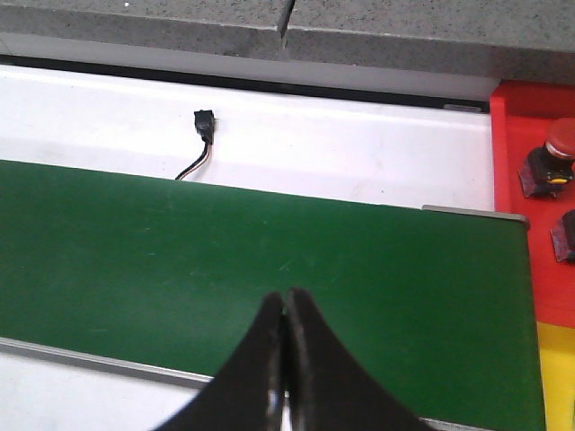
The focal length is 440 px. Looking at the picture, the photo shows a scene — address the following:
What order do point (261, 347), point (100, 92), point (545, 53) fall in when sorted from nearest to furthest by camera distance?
point (261, 347) → point (545, 53) → point (100, 92)

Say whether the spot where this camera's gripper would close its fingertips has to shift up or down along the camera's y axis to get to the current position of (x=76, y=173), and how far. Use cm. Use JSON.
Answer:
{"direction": "up", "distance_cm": 5.9}

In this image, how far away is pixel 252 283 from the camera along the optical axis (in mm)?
322

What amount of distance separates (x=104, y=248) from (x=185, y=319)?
3.56 inches

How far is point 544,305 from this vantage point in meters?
0.338

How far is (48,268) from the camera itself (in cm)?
34.0

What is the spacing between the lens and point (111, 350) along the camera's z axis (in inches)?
11.98

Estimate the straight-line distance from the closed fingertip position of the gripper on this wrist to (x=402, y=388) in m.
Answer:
0.197

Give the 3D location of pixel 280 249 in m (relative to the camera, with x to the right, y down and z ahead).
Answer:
(-0.003, 0.033, 0.335)

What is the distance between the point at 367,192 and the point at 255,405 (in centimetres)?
38.2

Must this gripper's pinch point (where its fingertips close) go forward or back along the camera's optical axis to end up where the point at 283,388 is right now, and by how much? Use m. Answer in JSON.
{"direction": "back", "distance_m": 0.034}

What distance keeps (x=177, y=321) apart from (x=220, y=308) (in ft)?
0.102

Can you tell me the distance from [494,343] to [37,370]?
35.2 cm

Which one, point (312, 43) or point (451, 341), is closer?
point (451, 341)

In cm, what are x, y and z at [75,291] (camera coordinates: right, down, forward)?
(-15.4, 6.3, 32.8)

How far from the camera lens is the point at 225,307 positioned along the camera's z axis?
31.5 cm

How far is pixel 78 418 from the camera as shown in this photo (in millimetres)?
345

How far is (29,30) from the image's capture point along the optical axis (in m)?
0.503

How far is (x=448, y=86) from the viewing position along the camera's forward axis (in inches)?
18.34

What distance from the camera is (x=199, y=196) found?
14.29 inches

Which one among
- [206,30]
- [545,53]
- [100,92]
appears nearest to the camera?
[545,53]

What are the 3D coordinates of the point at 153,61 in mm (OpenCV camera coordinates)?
(-155, -169, 523)

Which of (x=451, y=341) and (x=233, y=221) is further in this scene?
(x=233, y=221)

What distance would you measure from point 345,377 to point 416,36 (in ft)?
1.303

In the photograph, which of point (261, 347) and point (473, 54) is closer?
point (261, 347)

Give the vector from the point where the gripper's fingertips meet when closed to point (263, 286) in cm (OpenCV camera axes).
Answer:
(-1.8, 2.7, 20.4)

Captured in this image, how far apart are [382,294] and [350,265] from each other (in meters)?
0.030
